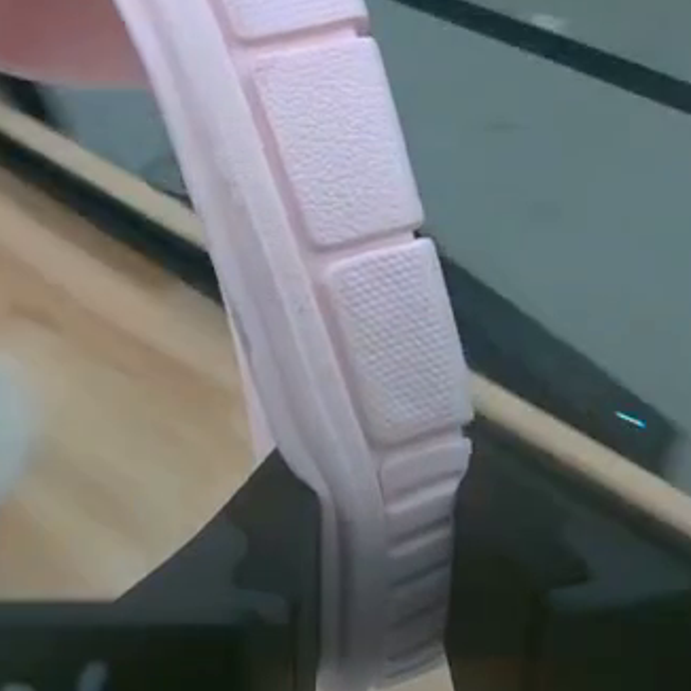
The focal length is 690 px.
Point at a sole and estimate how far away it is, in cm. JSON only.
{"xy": [242, 11], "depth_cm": 7.7}
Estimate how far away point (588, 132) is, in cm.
143.8
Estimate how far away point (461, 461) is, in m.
0.09
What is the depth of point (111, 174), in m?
0.44
